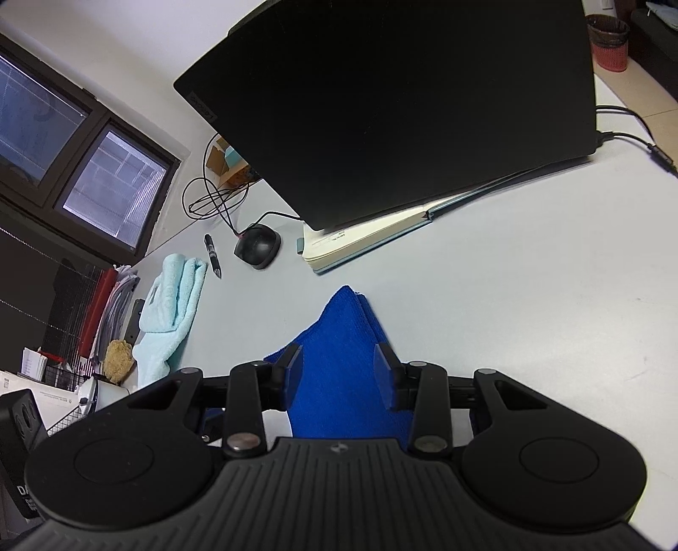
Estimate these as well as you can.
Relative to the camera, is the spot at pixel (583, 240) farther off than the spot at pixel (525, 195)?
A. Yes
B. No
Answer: B.
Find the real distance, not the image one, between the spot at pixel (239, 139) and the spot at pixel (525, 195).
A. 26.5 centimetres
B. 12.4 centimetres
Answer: A.
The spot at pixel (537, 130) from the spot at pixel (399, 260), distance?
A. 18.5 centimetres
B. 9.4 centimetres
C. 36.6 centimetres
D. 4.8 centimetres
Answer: A.
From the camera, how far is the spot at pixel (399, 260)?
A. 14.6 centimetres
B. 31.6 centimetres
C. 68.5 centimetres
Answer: B.
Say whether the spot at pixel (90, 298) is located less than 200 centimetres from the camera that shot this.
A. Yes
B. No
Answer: A.
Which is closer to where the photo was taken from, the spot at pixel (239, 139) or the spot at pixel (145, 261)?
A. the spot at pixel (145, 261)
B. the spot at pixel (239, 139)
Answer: B.
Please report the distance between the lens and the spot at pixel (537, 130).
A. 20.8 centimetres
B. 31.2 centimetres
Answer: A.
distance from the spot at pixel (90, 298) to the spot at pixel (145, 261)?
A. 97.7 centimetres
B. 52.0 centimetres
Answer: B.
